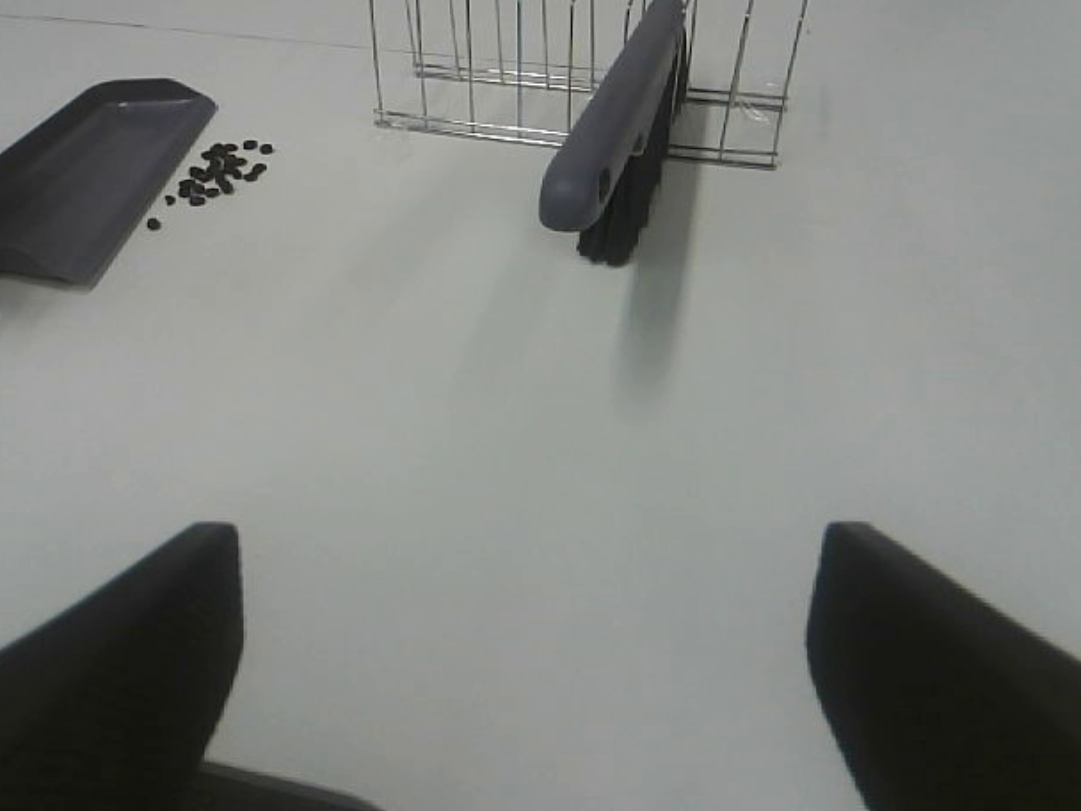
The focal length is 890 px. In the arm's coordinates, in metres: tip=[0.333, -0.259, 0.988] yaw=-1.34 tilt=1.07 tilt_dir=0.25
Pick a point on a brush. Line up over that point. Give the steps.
Brush: pixel (619, 125)
Where the gripper would land: below the image
Error right in the image ≈ 0.044 m
Error up in the image ≈ 0.311 m
Image right, in the arm's axes = (cos(yaw), sin(yaw)) = (cos(-1.34), sin(-1.34)) = (0.229, -0.973)
Image up, in the arm's axes = (-sin(yaw), cos(yaw)) = (0.973, 0.229)
Move = error right × image right + error up × image up = 0.044 × (0.229, -0.973) + 0.311 × (0.973, 0.229) = (0.313, 0.028) m
Target = tip + move = (0.333, -0.259) + (0.313, 0.028) = (0.646, -0.231) m
Length of the move = √(0.313² + 0.028²) = 0.314 m
Lined up before moving (within 0.02 m)? 0.314 ≥ 0.02, so no
